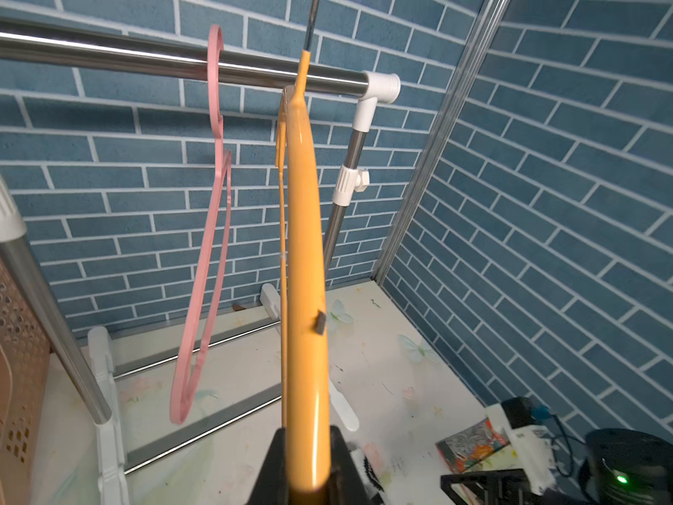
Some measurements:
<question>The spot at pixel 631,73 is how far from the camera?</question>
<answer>45.3 centimeters.</answer>
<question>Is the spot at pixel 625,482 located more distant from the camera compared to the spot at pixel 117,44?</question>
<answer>Yes.</answer>
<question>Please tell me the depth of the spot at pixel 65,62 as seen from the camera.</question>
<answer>19.0 centimeters.</answer>
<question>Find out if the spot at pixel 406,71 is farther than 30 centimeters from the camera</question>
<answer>Yes.</answer>
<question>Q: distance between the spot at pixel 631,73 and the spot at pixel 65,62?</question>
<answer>67.6 centimeters.</answer>
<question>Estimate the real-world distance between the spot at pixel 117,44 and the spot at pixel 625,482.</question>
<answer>51.0 centimeters.</answer>
